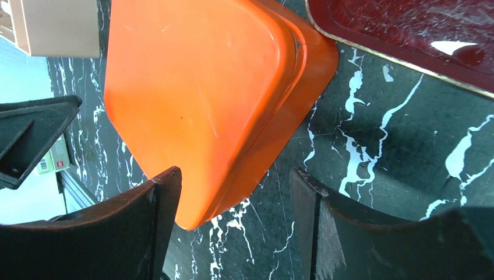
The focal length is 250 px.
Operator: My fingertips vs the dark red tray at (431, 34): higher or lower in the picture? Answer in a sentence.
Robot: The fingertips are lower in the picture.
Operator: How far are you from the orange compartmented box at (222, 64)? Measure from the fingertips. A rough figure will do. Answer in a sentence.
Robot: The straight-line distance between the gripper tips and the orange compartmented box is 7 cm.
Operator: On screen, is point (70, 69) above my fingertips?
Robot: Yes.
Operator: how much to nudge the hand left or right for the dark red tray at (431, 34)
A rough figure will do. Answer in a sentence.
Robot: The horizontal offset in the image from the tool tip to the dark red tray is 11 cm to the right.
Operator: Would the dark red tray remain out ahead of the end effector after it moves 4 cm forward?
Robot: yes
